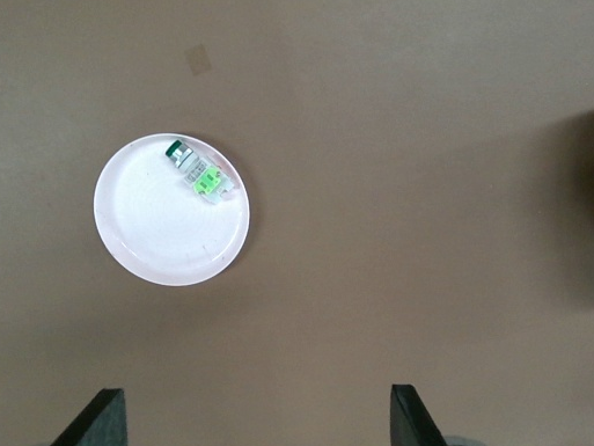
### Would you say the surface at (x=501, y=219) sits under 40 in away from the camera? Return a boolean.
true

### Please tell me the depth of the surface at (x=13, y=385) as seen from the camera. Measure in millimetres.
I'd say 599 mm.

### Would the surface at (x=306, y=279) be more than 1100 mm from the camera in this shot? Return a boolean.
false

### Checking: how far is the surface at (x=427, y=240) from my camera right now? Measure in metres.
Approximately 0.567 m.

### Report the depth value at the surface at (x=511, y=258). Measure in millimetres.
Approximately 576 mm.

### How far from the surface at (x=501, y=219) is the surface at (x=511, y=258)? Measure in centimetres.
Close to 5.4 cm.

